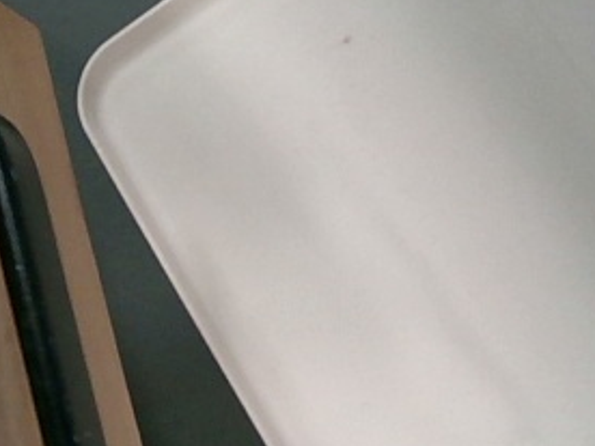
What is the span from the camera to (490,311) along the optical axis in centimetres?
39.1

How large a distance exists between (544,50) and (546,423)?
177 mm

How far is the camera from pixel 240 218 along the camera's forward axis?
0.424m

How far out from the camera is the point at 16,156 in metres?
0.168

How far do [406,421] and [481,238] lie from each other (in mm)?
95

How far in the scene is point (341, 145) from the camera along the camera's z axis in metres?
0.416

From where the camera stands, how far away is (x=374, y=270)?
1.331 feet

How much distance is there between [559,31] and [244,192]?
173mm

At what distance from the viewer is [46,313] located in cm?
15.8

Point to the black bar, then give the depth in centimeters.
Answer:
[44,380], 15.5 centimeters

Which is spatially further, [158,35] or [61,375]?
[158,35]

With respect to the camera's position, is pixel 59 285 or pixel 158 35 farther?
pixel 158 35

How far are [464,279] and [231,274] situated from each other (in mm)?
116

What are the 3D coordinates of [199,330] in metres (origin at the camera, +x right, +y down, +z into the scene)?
(-0.050, 0.055, 0.423)

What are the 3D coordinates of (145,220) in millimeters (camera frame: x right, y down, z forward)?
(-79, -1, 435)

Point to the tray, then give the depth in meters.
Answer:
[486, 227], 0.396 meters

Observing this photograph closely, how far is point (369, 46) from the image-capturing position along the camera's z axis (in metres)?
0.418

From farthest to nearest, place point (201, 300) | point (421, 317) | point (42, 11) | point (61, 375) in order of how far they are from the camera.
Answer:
point (42, 11) > point (201, 300) > point (421, 317) > point (61, 375)

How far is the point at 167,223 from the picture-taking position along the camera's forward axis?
0.432m
